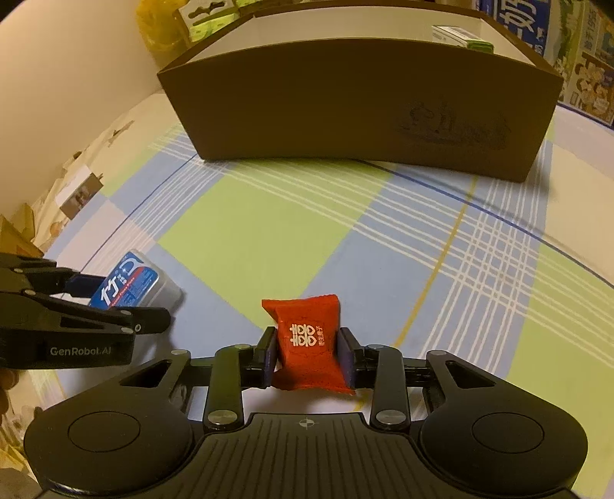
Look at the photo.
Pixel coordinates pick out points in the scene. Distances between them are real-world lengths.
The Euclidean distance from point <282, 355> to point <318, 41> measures 8.0 inches.
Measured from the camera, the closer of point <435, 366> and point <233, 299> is point <435, 366>.
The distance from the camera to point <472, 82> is 5.9 inches.
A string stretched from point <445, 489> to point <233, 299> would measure 7.1 inches.
